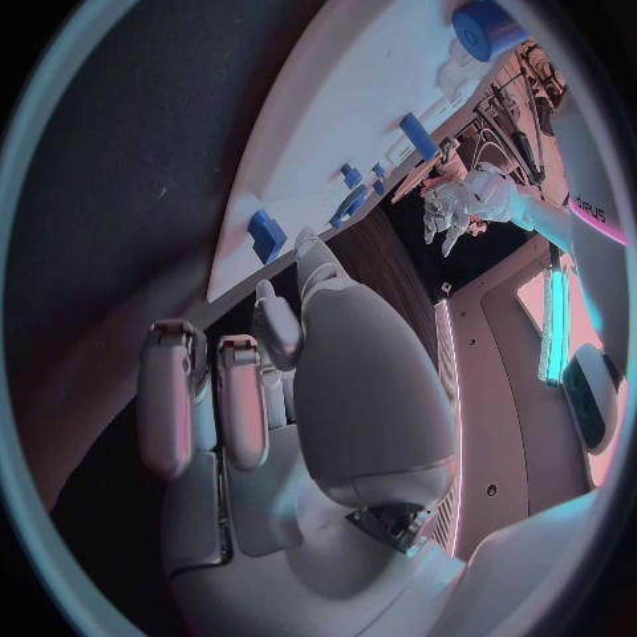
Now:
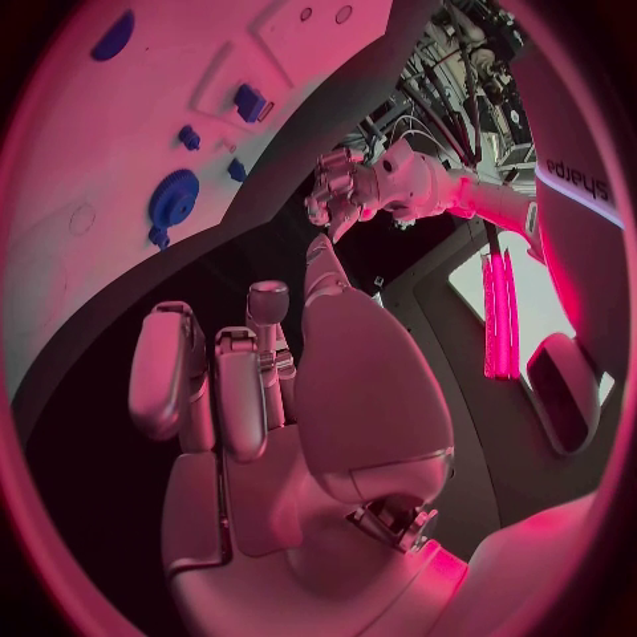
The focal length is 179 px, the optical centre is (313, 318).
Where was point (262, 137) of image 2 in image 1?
[394, 166]
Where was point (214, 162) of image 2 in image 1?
[372, 181]
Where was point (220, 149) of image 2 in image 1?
[378, 174]
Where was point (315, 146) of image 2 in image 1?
[411, 165]
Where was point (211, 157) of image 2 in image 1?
[373, 178]
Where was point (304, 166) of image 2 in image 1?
[400, 178]
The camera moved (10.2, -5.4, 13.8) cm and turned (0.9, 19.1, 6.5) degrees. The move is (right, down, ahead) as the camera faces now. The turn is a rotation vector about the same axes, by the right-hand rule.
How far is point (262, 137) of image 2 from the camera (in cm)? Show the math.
Same point in image 1: (394, 166)
Lens distortion: too large to triangulate
Depth by eye ≈ 19.3 cm
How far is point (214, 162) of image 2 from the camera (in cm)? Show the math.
Same point in image 1: (372, 181)
Lens distortion: too large to triangulate
Depth by eye ≈ 15.9 cm
